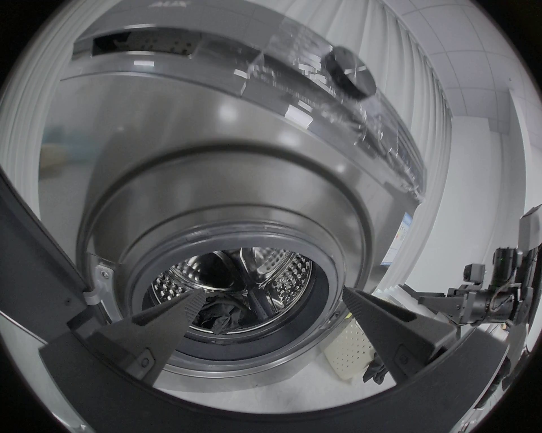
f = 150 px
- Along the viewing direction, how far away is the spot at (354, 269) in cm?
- around 22.3 cm
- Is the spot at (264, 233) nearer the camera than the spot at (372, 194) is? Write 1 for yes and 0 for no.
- 1
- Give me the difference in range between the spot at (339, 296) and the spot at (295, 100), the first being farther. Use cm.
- around 14.1 cm
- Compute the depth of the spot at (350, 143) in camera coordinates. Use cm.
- around 12.9 cm
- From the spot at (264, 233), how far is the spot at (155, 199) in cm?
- around 10.3 cm
